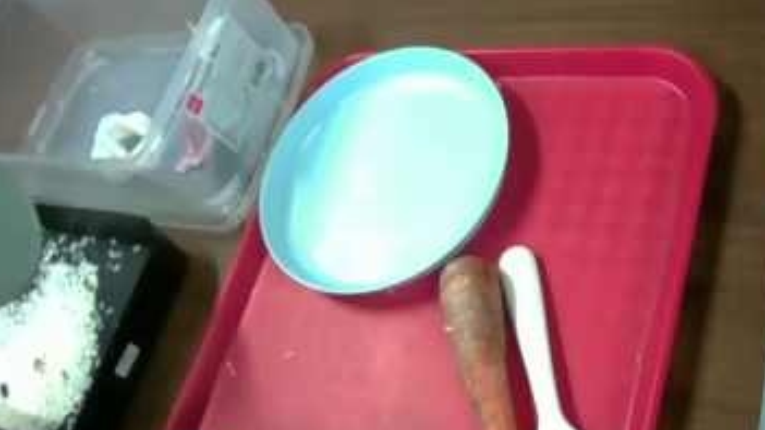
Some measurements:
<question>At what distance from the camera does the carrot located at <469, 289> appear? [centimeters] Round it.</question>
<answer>38 cm</answer>
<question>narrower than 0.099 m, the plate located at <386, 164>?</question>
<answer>no</answer>
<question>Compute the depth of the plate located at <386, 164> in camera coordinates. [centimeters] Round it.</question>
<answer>49 cm</answer>
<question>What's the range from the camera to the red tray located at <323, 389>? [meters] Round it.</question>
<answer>0.44 m</answer>
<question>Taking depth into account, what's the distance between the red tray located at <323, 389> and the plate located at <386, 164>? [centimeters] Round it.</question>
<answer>16 cm</answer>
